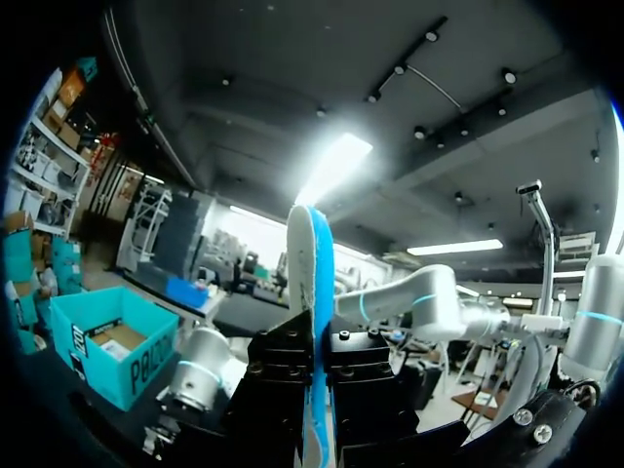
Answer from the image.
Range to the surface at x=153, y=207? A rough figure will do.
Approx. 3.0 m
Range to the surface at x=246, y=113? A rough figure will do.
Approx. 2.4 m
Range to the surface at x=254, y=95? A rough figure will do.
Approx. 2.0 m
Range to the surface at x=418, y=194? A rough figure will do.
Approx. 2.8 m
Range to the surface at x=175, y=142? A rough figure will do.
Approx. 3.0 m
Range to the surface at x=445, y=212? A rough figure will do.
Approx. 2.9 m
